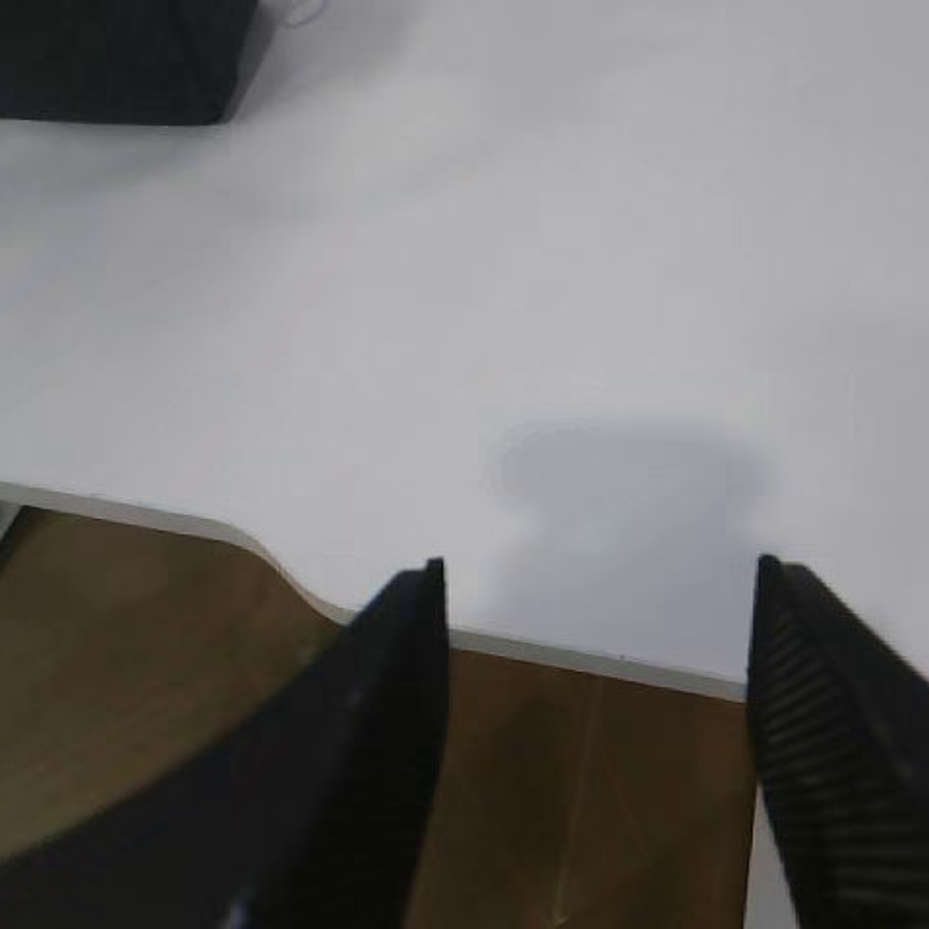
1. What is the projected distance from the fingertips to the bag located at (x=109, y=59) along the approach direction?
0.387 m along the approach axis.
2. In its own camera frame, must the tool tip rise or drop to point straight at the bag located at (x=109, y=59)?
Up in the wrist-cam view.
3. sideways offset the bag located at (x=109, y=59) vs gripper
Something like 0.221 m to the left.
